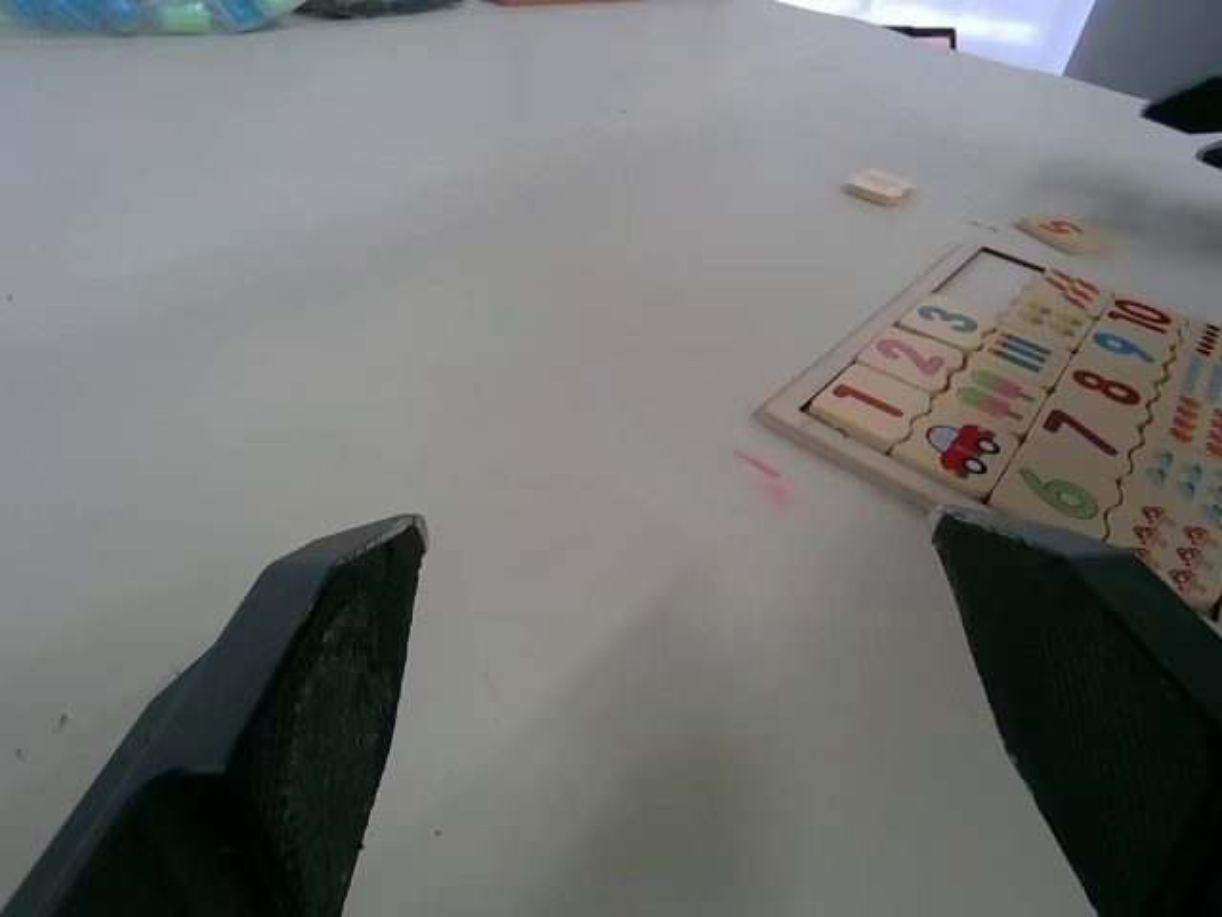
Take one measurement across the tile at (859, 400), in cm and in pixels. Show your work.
Real span ≈ 2.7 cm
Endpoints: (830, 386), (910, 426)
Span in pixels = √((910 − 830)² + (426 − 386)²) = 89 px
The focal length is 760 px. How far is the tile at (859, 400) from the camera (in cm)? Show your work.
Distance from the camera = focal length × real span ÷ span in pixels = 760 × 2.7 ÷ 89 = 23.1 cm
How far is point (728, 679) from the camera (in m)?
0.15
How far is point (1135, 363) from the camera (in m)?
0.27
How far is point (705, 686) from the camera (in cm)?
15.2
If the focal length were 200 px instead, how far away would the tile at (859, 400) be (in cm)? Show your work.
Distance from the camera = focal length × real span ÷ span in pixels = 200 × 2.7 ÷ 89 = 6.1 cm
